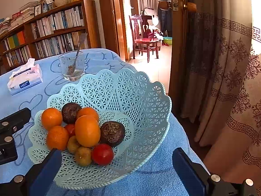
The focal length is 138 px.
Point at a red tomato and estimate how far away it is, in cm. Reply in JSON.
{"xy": [102, 154], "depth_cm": 16.7}
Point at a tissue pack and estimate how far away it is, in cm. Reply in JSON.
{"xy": [25, 79], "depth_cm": 37.2}
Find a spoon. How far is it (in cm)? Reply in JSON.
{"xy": [79, 46], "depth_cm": 37.7}
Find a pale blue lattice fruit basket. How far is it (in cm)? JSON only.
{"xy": [117, 89], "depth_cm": 25.6}
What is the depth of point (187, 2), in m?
0.431
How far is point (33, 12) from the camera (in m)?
1.027
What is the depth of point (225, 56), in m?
0.492
